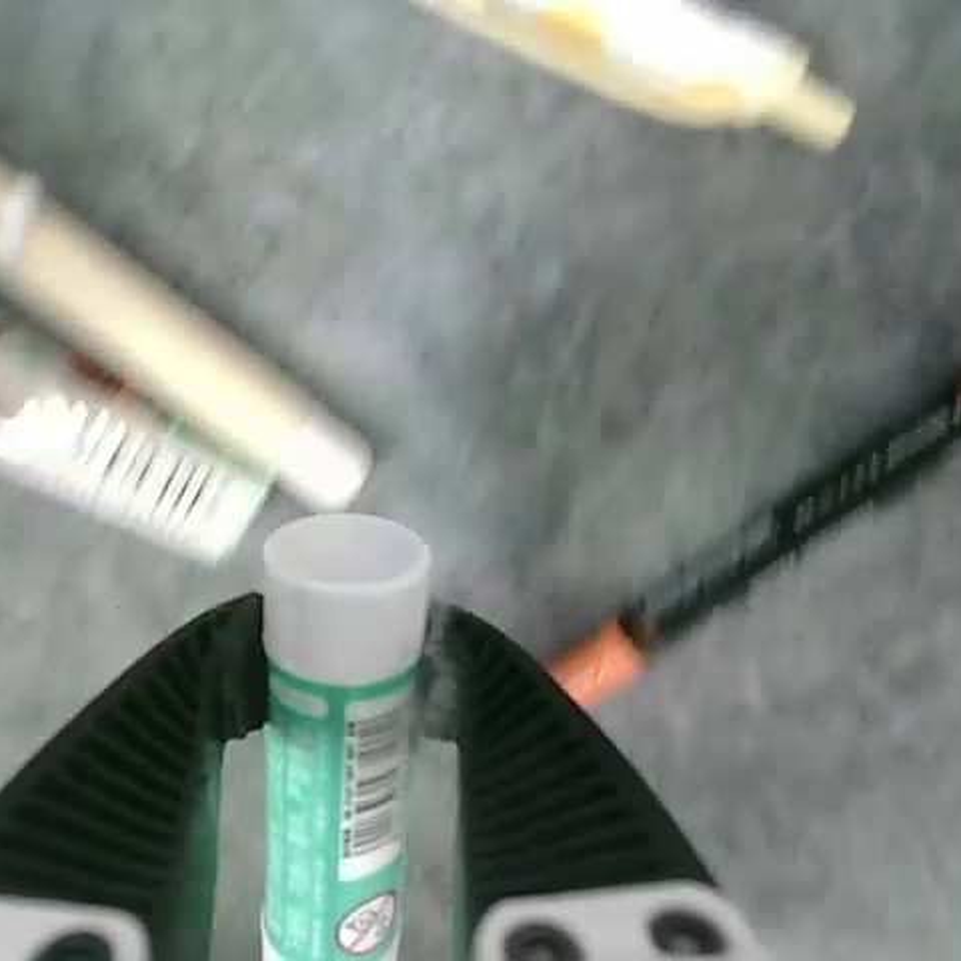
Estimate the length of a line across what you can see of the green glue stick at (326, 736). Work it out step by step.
True size ~ 2.1 cm
Edges: (264, 736), (410, 737)
Size in pixels = sqrt((410 - 264)**2 + (737 - 736)**2) = 146 px
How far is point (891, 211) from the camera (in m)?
0.14
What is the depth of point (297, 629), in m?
0.12
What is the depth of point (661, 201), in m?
0.14
